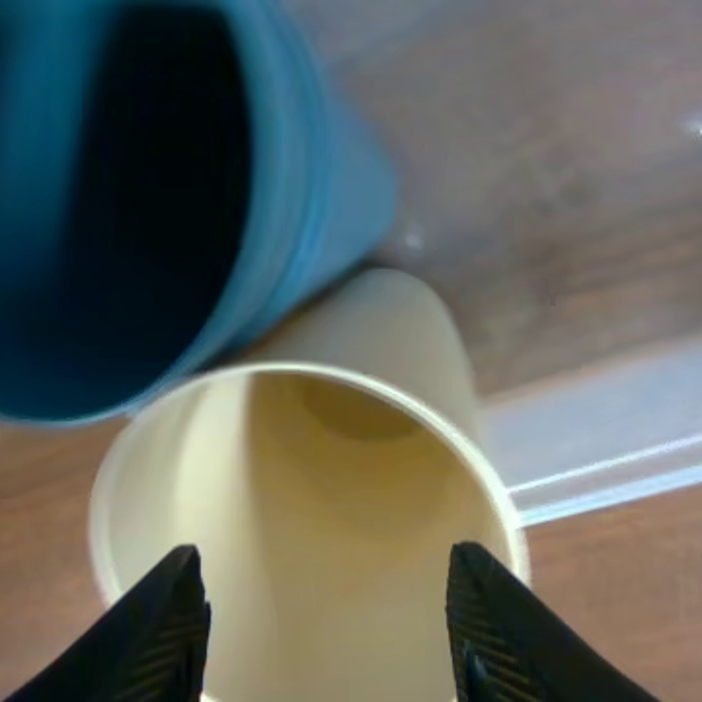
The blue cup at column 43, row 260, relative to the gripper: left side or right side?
Hmm, left.
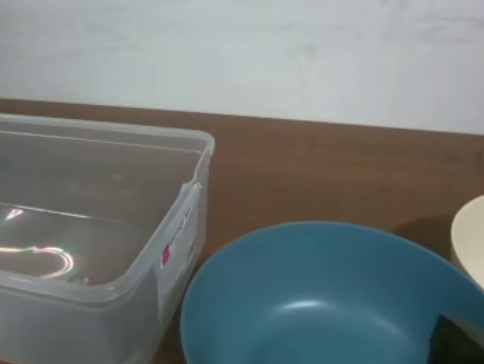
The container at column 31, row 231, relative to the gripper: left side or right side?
Hmm, left.
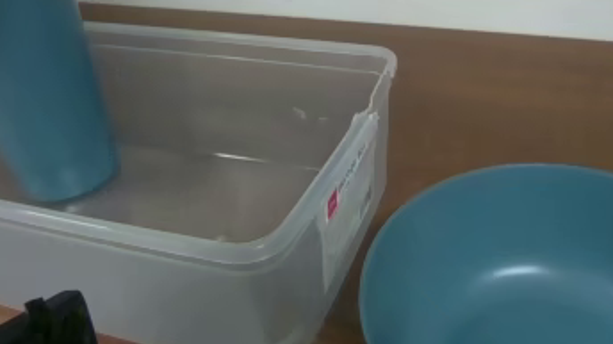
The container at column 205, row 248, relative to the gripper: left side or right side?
Hmm, left.
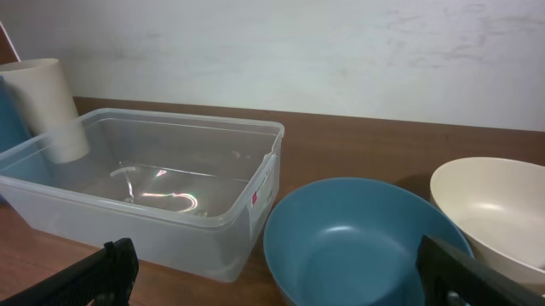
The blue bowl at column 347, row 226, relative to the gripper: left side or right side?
Hmm, right.
